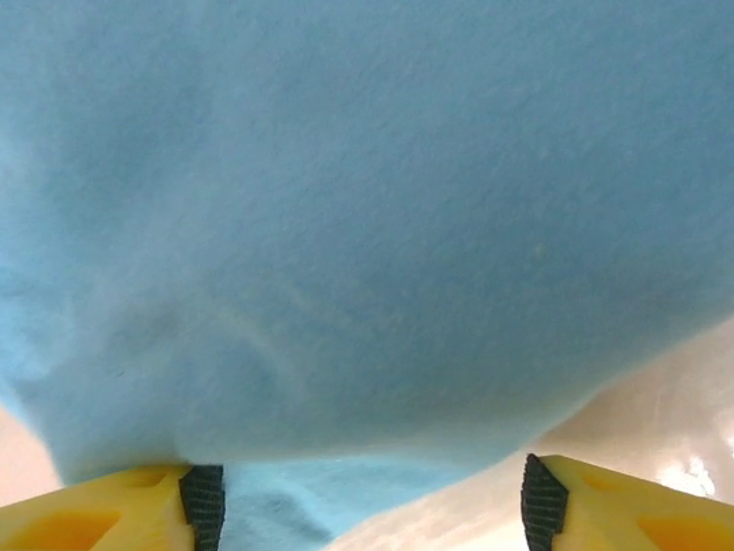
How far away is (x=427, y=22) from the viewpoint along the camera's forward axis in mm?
79

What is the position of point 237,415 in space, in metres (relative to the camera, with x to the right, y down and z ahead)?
(-0.022, 0.024, 0.092)

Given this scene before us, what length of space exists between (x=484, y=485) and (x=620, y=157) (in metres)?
0.07

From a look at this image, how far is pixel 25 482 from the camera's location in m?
0.13

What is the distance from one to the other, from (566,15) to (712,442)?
0.08 m

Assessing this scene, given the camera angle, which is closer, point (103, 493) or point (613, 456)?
point (103, 493)

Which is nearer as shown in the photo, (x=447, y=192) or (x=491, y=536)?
(x=447, y=192)

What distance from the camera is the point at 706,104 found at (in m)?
0.08

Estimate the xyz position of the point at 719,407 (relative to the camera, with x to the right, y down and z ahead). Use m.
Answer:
(0.061, 0.023, 0.092)

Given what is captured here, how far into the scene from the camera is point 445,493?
0.11 m

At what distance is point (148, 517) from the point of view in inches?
2.63

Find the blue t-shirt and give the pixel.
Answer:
(369,207)

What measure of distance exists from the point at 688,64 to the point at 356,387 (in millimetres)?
70

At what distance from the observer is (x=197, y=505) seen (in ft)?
0.27

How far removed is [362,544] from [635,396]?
0.214 feet

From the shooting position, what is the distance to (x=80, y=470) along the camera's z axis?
0.306 ft

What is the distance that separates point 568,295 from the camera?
86 millimetres
